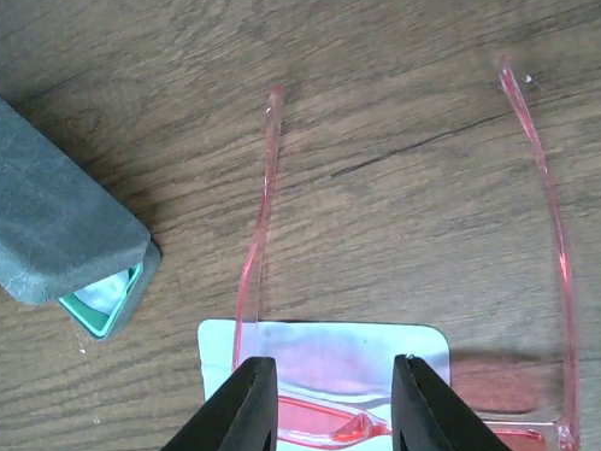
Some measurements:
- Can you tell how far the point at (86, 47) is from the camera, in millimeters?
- The point at (86, 47) sits about 262 mm away.
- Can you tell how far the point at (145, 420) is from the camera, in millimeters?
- The point at (145, 420) sits about 293 mm away.
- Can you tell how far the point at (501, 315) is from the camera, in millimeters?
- The point at (501, 315) sits about 196 mm away.
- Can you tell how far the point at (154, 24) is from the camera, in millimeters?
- The point at (154, 24) sits about 241 mm away.
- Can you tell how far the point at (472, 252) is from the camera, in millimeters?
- The point at (472, 252) sits about 196 mm away.
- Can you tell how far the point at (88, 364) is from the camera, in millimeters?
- The point at (88, 364) sits about 305 mm away.
